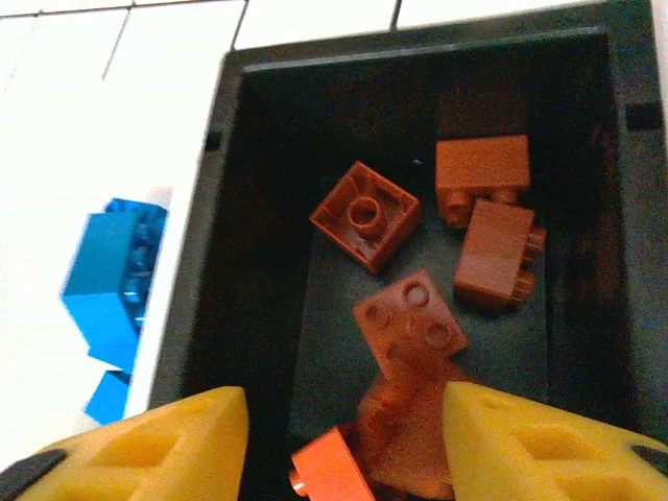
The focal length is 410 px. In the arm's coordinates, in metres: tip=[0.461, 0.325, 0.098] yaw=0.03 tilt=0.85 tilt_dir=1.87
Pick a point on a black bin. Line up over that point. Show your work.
Black bin: at (418, 57)
Where the gripper would land: (384, 405)
Offset right in the image: about 0.025 m
Offset up in the image: about 0.090 m
Image right, in the arm's axes = (cos(yaw), sin(yaw)) = (cos(0.03), sin(0.03)) = (1.000, 0.030)
Image up, in the arm's axes = (-sin(yaw), cos(yaw)) = (-0.030, 1.000)
Move = offset right * image right + offset up * image up = 0.025 * (1.000, 0.030) + 0.090 * (-0.030, 1.000) = (0.022, 0.091) m
Goal = tip + move = (0.461, 0.325) + (0.022, 0.091) = (0.483, 0.416) m
Length of the move = sqrt(0.022^2 + 0.091^2) = 0.094 m
Lined up before moving (within 0.02 m)? 0.094 >= 0.02, so no
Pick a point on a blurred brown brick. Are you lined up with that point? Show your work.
Blurred brown brick: at (402, 419)
Where the gripper would land: (384, 405)
Offset right in the image: about 0.005 m
Offset up in the image: about -0.004 m
Image right, in the arm's axes = (cos(yaw), sin(yaw)) = (cos(0.03), sin(0.03)) = (1.000, 0.030)
Image up, in the arm's axes = (-sin(yaw), cos(yaw)) = (-0.030, 1.000)
Move = offset right * image right + offset up * image up = 0.005 * (1.000, 0.030) + (-0.004) * (-0.030, 1.000) = (0.005, -0.004) m
Goal = tip + move = (0.461, 0.325) + (0.005, -0.004) = (0.466, 0.321) m
Length of the move = sqrt(0.005^2 + (-0.004)^2) = 0.006 m
Lined up (within 0.02 m)? 0.006 < 0.02, so yes
